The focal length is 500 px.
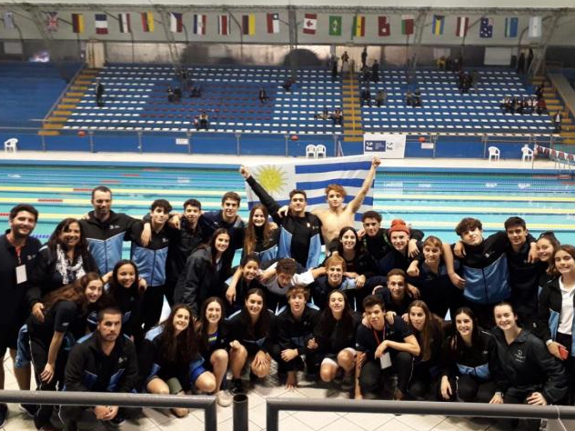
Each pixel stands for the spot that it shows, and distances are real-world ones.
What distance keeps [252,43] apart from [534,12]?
12639 mm

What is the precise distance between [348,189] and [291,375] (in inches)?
101

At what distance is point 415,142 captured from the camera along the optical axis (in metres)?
17.1

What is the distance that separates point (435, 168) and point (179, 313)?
40.4ft

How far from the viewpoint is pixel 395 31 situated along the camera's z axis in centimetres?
2412

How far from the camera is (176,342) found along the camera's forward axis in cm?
358

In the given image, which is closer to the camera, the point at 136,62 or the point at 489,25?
the point at 489,25

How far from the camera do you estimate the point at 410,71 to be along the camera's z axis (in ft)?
78.1

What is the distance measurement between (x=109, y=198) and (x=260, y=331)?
1.64 m

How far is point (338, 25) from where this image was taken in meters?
20.4

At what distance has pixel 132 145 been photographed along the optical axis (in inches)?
694

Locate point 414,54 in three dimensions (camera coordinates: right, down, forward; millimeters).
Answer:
(5761, -7324, 22682)

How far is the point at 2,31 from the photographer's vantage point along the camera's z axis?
2527 cm

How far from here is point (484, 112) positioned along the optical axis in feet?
69.4

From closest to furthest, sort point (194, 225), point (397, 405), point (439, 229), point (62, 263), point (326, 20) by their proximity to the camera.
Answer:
point (397, 405) < point (62, 263) < point (194, 225) < point (439, 229) < point (326, 20)

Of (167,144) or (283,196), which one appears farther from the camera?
(167,144)

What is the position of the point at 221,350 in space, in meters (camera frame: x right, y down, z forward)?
(-0.49, 1.00, 3.72)

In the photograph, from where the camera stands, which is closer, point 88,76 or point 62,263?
point 62,263

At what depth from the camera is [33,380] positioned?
4013mm

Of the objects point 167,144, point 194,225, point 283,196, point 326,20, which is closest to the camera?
point 194,225

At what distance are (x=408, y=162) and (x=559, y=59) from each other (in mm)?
14378

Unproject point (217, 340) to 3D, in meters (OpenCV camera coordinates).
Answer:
(-0.53, 0.95, 3.81)

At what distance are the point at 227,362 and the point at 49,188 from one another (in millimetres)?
10269
